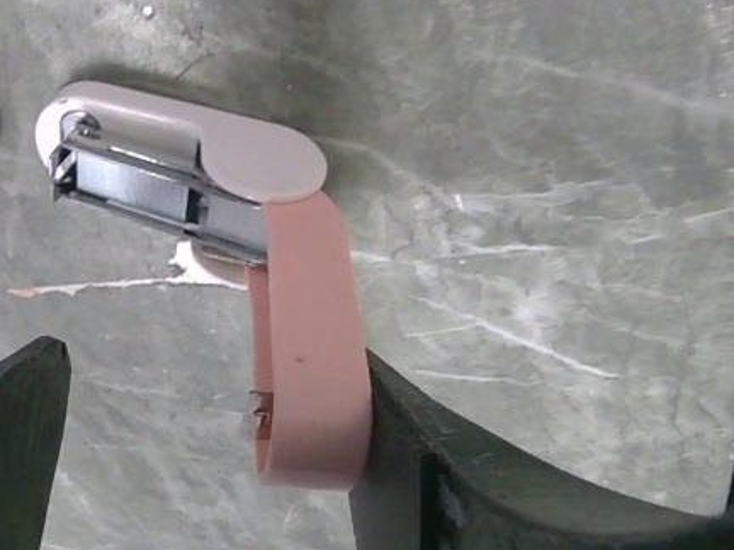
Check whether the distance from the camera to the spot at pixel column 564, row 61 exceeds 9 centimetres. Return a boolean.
True
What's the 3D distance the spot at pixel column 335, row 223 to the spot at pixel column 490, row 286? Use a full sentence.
A straight line from the spot at pixel column 335, row 223 to the spot at pixel column 490, row 286 would be 6 centimetres long.
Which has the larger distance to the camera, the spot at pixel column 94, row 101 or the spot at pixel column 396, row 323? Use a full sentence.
Depth comparison of the spot at pixel column 94, row 101 and the spot at pixel column 396, row 323: the farther is the spot at pixel column 396, row 323.
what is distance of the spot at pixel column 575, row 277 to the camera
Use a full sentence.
The z-distance from the camera to the spot at pixel column 575, row 277 is 18 centimetres.
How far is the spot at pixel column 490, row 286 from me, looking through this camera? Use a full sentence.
From the viewpoint of this photo, the spot at pixel column 490, row 286 is 18 centimetres away.
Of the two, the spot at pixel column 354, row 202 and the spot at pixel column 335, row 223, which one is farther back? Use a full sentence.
Ranking the spot at pixel column 354, row 202 and the spot at pixel column 335, row 223 by depth, the farther comes out as the spot at pixel column 354, row 202.
